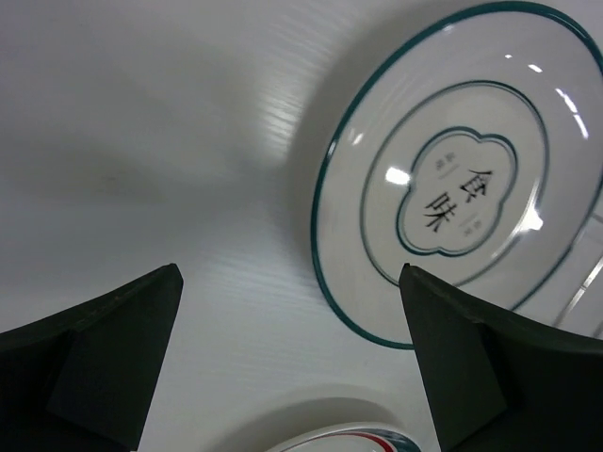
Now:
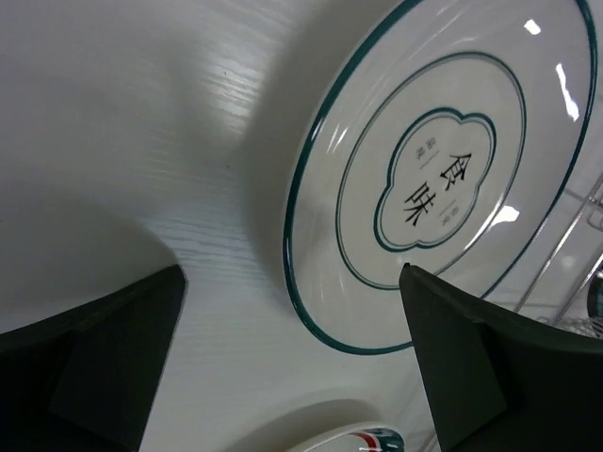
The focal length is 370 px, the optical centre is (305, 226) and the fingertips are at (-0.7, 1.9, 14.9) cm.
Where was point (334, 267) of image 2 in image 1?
[357, 262]
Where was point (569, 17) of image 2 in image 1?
[582, 58]
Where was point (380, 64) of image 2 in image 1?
[397, 86]
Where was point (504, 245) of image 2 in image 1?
[531, 264]
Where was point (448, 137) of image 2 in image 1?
[467, 153]
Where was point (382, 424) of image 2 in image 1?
[392, 427]
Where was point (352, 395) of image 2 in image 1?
[369, 398]
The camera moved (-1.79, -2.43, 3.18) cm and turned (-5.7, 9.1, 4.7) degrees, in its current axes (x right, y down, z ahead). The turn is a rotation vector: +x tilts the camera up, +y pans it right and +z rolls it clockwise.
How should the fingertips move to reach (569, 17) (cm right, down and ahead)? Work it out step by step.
Match in image 1: (582, 58)
Lens distortion: small
With the camera's turn undone = (582, 58) rotated by (5.7, -9.1, -4.7) degrees = (496, 11)
Disparity in x = 496 - 569 = -73 px
Pixels from centre = 496 - 305 = 191 px
Depth = (focal length · move right - pixels from centre · move ahead) / disparity = (370 · (-1.79) - 191 · 3.18) / (-73) = (-662.3 - 607.38) / (-73) = -1269.68 / (-73) = 17.4 cm
Right of the camera ≈ 12.6 cm
Down from the camera ≈ -9.9 cm
From the fingertips = (right, down, depth) - fingertips = (12.6, -9.9, 17.4) - (-0.7, 1.9, 14.9) = (13.3, -11.8, 2.5) cm
If I closed now, would that point be between the fingertips? no
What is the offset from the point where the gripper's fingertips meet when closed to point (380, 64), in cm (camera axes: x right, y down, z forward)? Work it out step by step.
Match in image 1: (397, 86)
Lens distortion: small
With the camera's turn undone = (397, 86) rotated by (5.7, -9.1, -4.7) degrees = (326, 41)
Disparity in x = 326 - 380 = -54 px
Pixels from centre = 326 - 305 = 21 px
Depth = (focal length · move right - pixels from centre · move ahead) / disparity = (370 · (-1.79) - 21 · 3.18) / (-54) = (-662.3 - 66.78) / (-54) = -729.08 / (-54) = 13.5 cm
Right of the camera = (x - centre x) · depth / focal length = (380 - 305) · 13.5 / 370 = 2.7 cm
Down from the camera = (y - centre y) · depth / focal length = (64 - 226) · 13.5 / 370 = -5.9 cm
From the fingertips = (right, down, depth) - fingertips = (2.7, -5.9, 13.5) - (-0.7, 1.9, 14.9) = (3.4, -7.8, -1.4) cm
If I closed now, would that point be between the fingertips? no
